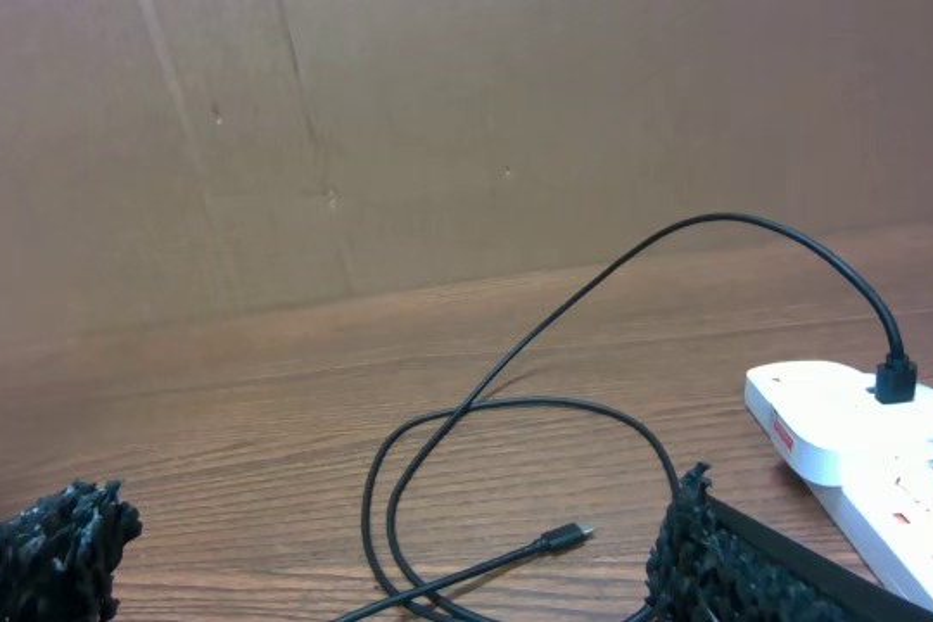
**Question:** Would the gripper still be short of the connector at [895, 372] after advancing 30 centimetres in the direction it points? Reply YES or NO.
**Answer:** NO.

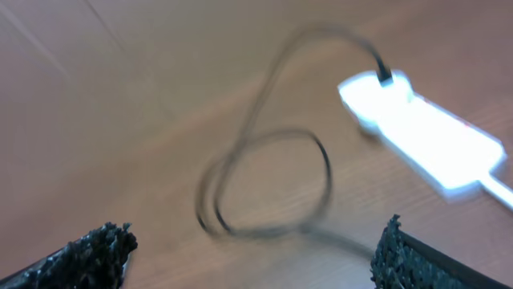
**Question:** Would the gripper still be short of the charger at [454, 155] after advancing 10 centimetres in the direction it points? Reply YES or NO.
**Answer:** YES.

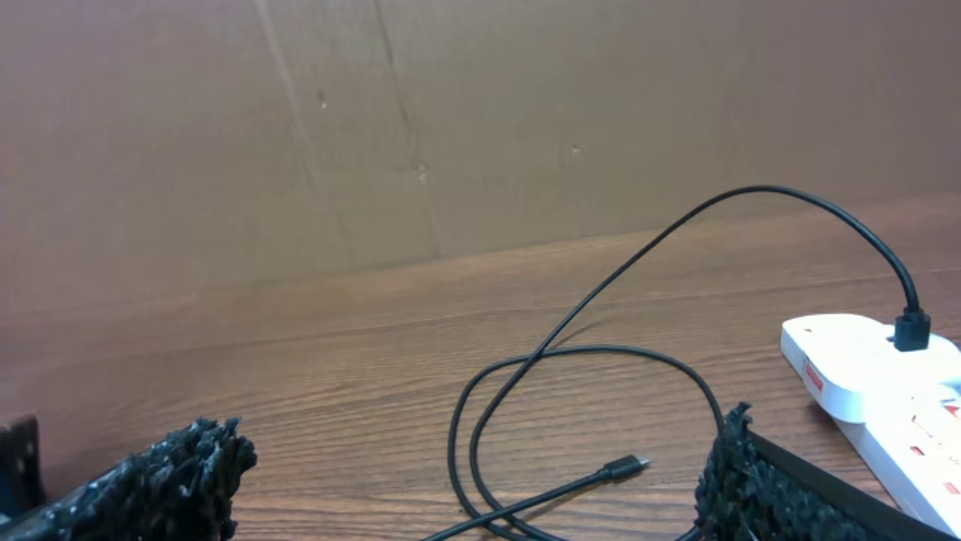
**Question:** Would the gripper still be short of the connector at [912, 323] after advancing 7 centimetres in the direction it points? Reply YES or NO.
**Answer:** YES.

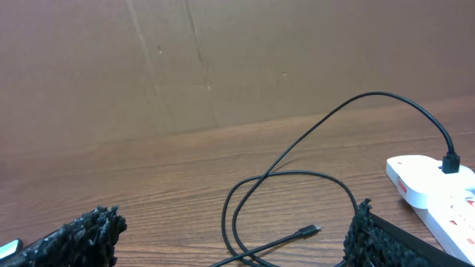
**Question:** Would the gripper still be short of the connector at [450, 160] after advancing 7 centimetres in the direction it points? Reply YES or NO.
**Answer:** YES.

